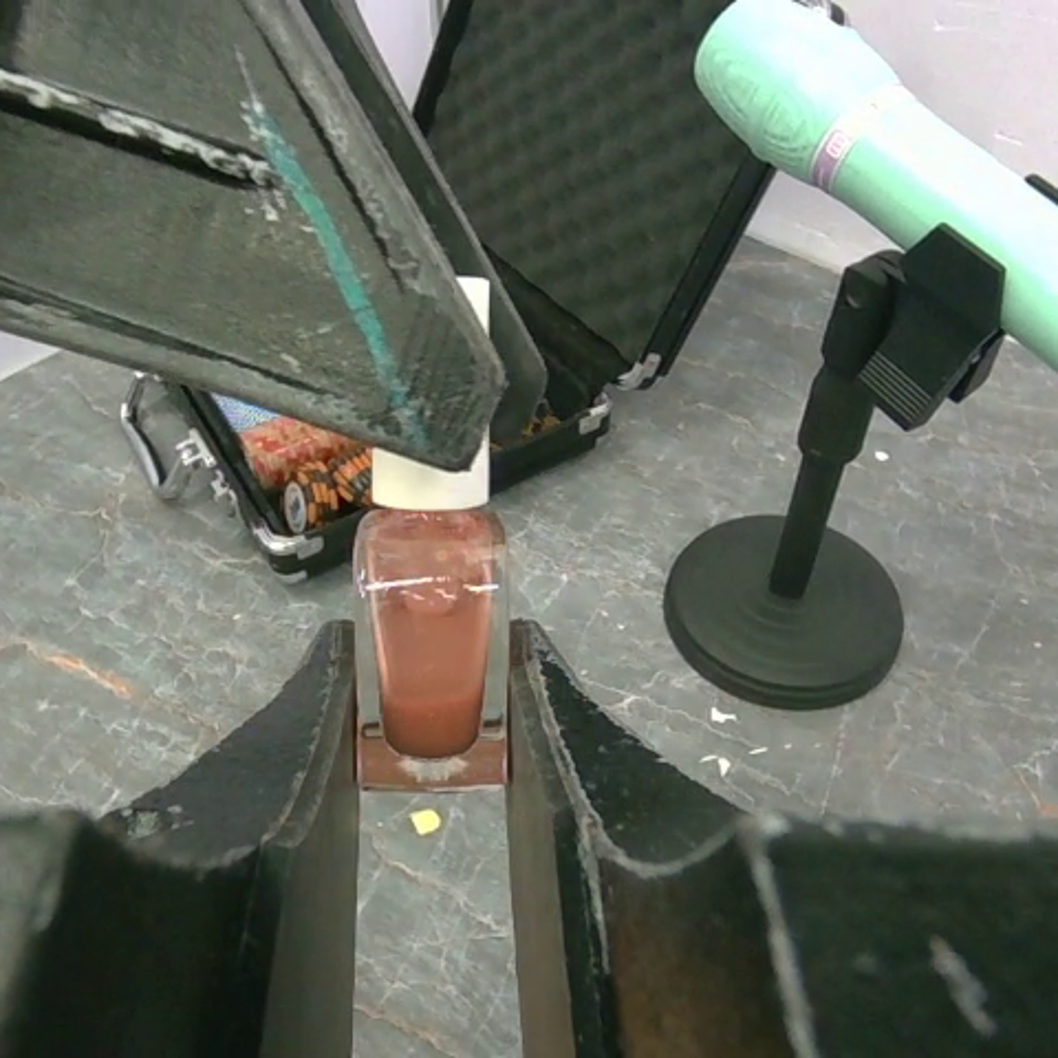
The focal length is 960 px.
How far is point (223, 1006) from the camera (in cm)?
5.6
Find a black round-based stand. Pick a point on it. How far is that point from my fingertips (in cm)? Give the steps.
Where the fingertips would meet: at (439, 639), depth ≈ 15.0 cm
Black round-based stand: at (801, 651), depth ≈ 42.7 cm
Ahead = object depth - fingertip depth = 42.7 - 15.0 = 27.7 cm
Right of the fingertips ≈ 16.0 cm
Down from the fingertips ≈ 3.7 cm
Straight-line distance = sqrt(ahead^2 + right^2 + down^2) = sqrt(27.7^2 + 16.0^2 + 3.7^2) = 32.2 cm
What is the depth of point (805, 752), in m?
0.411
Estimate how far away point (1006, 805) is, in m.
0.388
